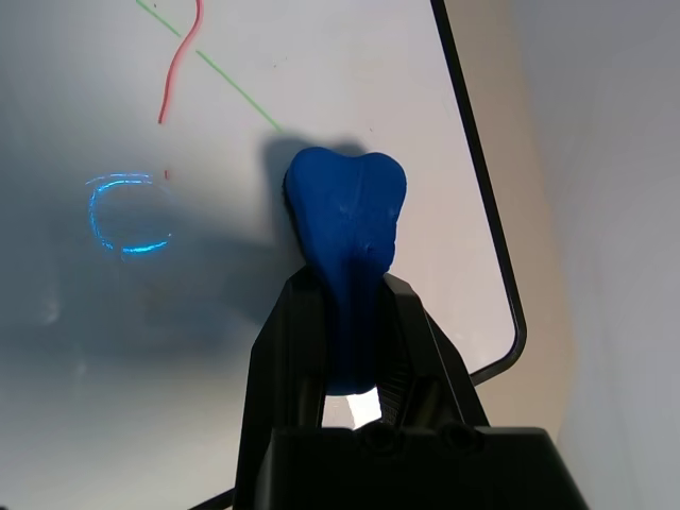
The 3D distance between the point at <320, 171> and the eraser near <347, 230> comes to 20 mm.
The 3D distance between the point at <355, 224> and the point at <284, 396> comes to 61 mm.
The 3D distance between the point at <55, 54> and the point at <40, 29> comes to 8 mm.
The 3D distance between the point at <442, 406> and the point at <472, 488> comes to 28 mm.
